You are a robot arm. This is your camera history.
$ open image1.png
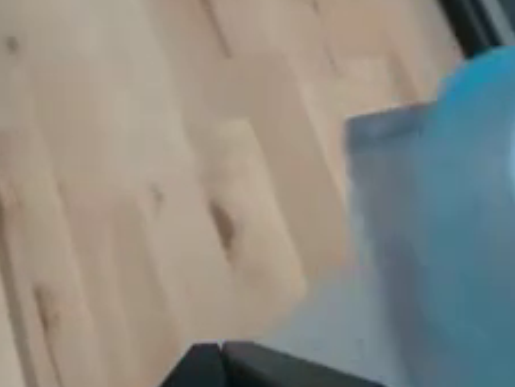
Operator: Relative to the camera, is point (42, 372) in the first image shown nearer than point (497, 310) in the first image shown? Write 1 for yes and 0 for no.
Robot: 0
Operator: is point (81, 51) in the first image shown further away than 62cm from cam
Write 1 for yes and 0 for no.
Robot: 0
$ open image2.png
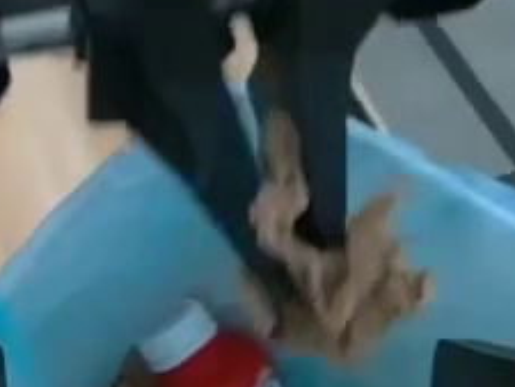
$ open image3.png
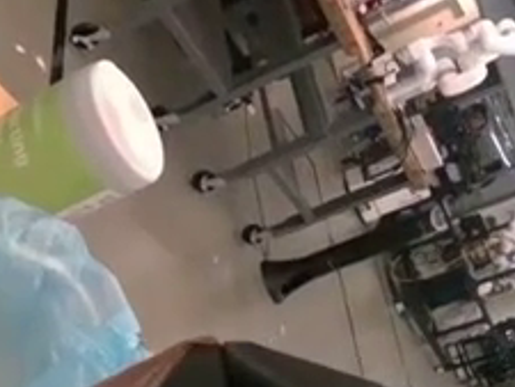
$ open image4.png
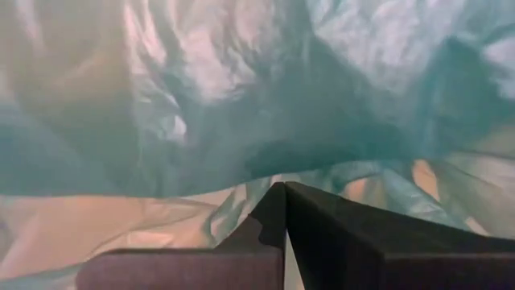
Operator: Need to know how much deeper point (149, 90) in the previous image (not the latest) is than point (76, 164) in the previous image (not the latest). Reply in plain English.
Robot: 296.7cm farther.
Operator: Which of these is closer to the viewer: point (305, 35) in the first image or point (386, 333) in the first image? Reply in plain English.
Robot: Closer: point (386, 333) in the first image
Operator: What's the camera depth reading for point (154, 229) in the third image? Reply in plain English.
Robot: 303.1cm.
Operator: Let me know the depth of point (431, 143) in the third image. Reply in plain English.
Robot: Point (431, 143) in the third image sits about 371.6cm away.
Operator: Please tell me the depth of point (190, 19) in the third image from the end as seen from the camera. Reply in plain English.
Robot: It's 18.2cm away.
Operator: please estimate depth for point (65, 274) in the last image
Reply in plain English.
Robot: 26.3cm from the camera.
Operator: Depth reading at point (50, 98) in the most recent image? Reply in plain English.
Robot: Approximately 24.2cm.
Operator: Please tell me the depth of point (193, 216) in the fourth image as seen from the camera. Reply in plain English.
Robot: Point (193, 216) in the fourth image sits about 25.3cm away.
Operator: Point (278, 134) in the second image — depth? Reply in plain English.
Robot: It's roughly 19.8cm from the lens.
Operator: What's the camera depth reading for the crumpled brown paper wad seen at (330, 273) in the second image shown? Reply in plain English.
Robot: Estimated at 19.4cm.
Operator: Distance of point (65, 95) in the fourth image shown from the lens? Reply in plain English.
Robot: Depth: 24.2cm.
